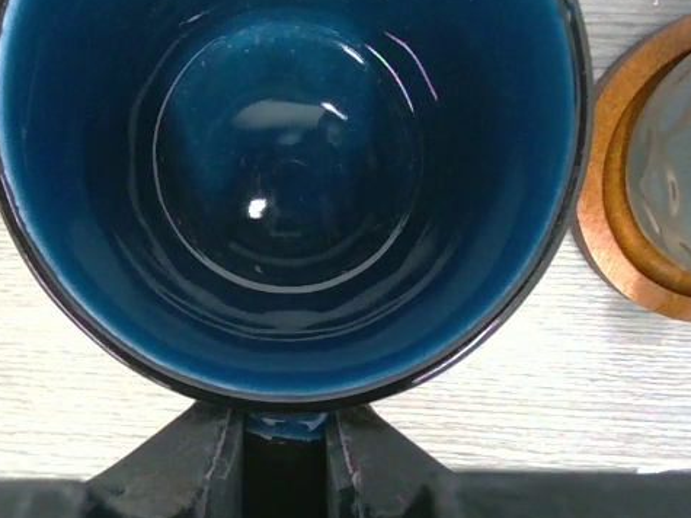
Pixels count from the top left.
Query: camera to the point at [390, 371] distance pls
a: 196mm b: 653mm c: 358mm d: 107mm
Result: d: 107mm
Query: Judging from the image, how far is the point at [390, 371] from the point at [348, 57]?
a: 50mm b: 137mm c: 228mm d: 83mm
Result: d: 83mm
Query: Please compare the point at [348, 57] and the point at [573, 262] and say which is nearer to the camera.
a: the point at [573, 262] b: the point at [348, 57]
Result: b: the point at [348, 57]
